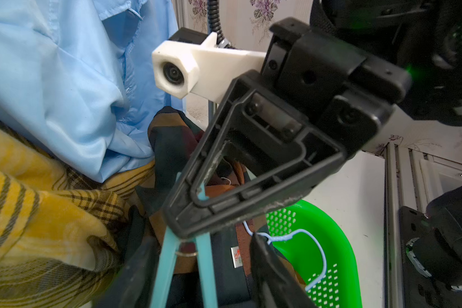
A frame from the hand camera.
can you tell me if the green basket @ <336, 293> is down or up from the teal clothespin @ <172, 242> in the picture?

Down

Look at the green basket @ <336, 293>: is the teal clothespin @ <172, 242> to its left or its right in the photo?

Left

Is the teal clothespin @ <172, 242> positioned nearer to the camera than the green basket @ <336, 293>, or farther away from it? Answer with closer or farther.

Closer

